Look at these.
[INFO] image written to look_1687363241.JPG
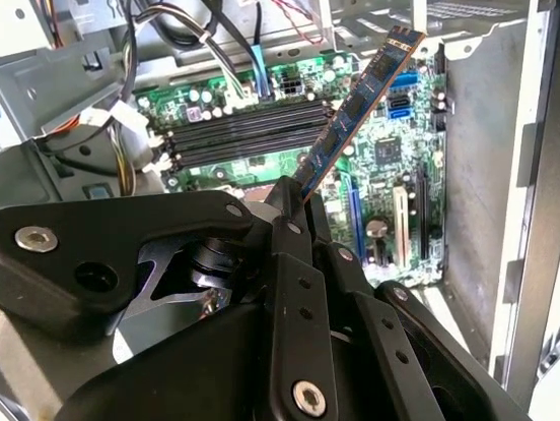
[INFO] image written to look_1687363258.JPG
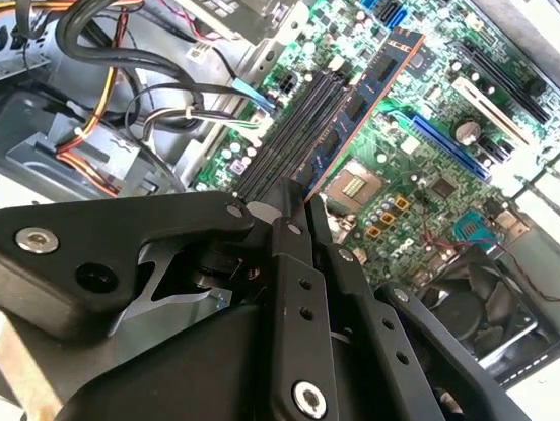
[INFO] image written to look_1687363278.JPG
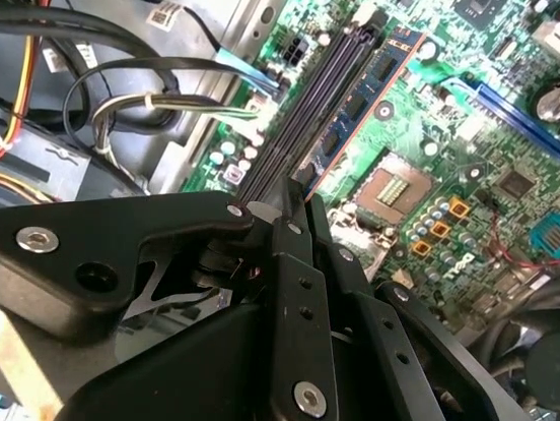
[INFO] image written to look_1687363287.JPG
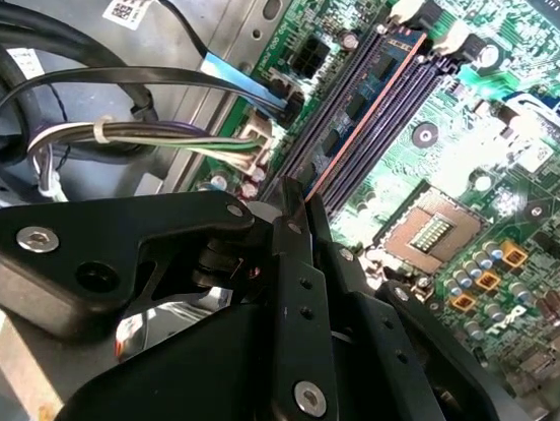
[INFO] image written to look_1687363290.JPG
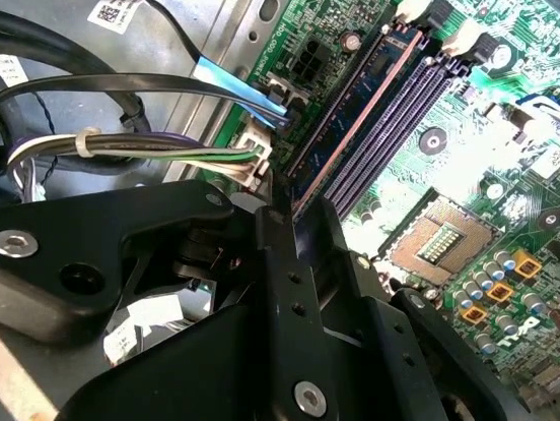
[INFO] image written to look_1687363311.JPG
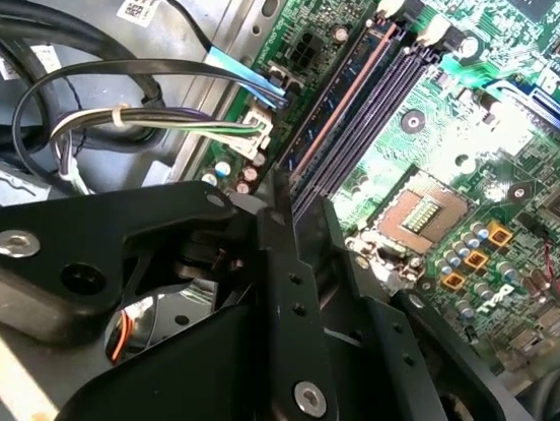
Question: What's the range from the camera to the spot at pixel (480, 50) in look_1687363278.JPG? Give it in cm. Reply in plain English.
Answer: I'd say 22.4 cm.

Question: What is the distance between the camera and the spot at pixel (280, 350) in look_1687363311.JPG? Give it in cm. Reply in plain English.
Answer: Around 6.8 cm.

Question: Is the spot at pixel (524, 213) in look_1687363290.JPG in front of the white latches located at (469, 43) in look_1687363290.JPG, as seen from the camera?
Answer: Nope

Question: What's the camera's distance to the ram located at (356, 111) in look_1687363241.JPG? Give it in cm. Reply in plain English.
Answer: Looks like 14.2 cm.

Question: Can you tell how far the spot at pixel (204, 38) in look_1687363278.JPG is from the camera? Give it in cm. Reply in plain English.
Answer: Estimated at 23.4 cm.

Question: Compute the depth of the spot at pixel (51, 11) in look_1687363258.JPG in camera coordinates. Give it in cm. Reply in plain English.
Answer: 24.0 cm.

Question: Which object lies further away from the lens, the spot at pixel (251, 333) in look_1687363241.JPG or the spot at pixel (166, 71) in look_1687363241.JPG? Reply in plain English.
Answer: It would be the spot at pixel (166, 71) in look_1687363241.JPG.

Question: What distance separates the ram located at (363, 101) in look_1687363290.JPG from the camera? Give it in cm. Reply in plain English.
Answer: Depth: 13.3 cm.

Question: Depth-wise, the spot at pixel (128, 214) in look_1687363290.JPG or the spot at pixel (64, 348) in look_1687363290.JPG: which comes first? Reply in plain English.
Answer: I'd say the spot at pixel (64, 348) in look_1687363290.JPG.

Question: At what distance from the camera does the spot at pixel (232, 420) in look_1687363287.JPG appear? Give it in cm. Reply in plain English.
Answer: Looks like 6.1 cm.

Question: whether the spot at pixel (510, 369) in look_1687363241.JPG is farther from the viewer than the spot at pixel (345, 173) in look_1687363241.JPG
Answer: Nope

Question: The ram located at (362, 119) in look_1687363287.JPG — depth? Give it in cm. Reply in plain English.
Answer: I'd estimate 16.5 cm.

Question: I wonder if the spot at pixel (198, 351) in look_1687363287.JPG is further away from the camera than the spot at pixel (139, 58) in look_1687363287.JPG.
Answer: Nope

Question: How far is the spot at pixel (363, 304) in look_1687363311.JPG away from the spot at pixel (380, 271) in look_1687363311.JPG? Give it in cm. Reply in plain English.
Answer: Straight line: 14.4 cm.

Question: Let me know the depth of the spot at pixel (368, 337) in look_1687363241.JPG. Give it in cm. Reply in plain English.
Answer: Depth: 8.5 cm.

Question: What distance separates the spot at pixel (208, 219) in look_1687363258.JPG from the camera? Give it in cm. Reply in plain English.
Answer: It's about 9.9 cm away.

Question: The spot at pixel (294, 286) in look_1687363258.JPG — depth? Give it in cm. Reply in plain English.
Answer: 8.8 cm from the camera.

